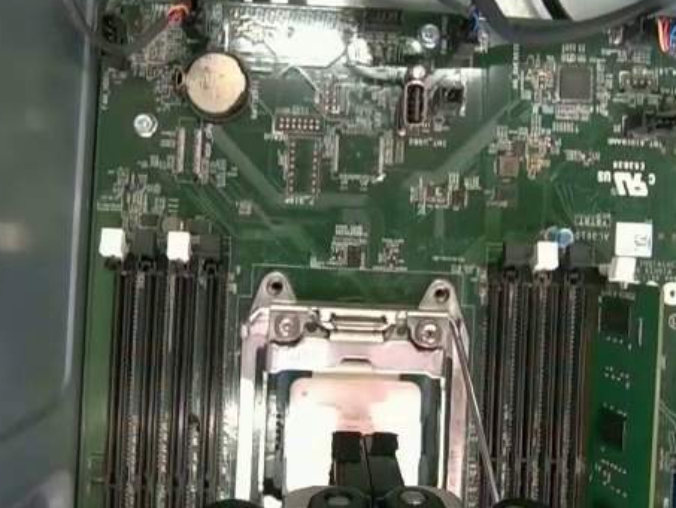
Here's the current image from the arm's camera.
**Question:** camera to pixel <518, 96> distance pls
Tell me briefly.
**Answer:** It's about 202 millimetres away.

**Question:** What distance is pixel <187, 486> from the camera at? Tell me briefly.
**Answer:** It's about 197 millimetres away.

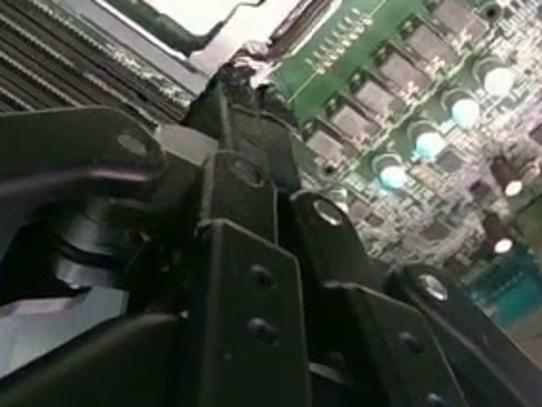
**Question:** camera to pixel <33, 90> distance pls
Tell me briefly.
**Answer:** It's about 217 millimetres away.

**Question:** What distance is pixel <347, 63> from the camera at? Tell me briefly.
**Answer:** It's about 219 millimetres away.

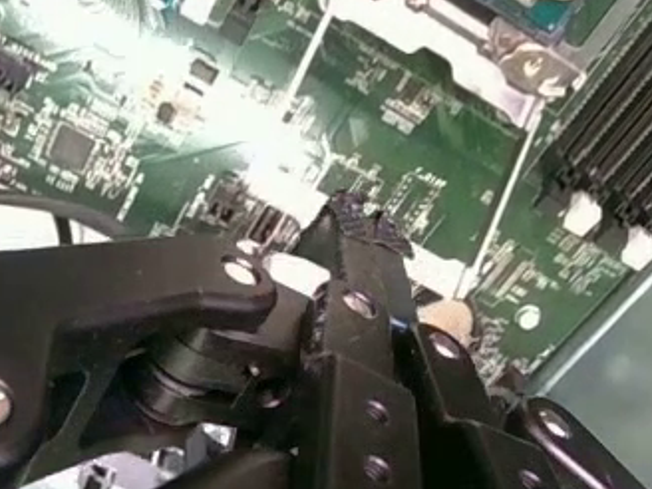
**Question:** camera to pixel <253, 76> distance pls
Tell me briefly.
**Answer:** It's about 216 millimetres away.

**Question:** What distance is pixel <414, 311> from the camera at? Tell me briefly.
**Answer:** It's about 138 millimetres away.

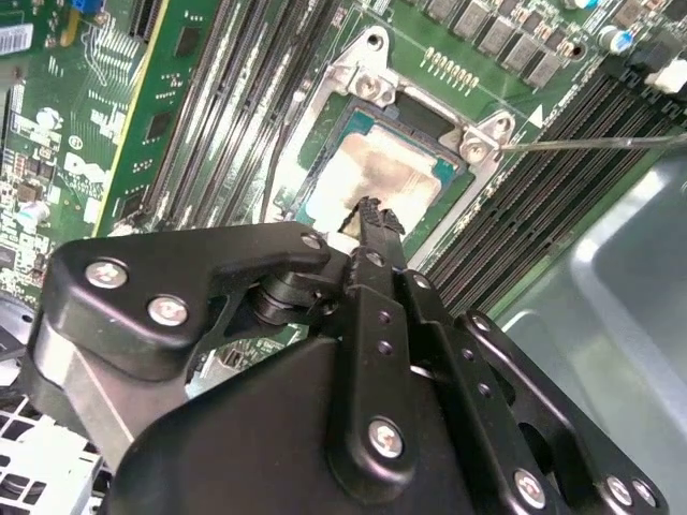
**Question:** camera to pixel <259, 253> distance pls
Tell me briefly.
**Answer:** It's about 97 millimetres away.

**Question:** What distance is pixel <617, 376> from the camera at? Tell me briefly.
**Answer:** It's about 146 millimetres away.

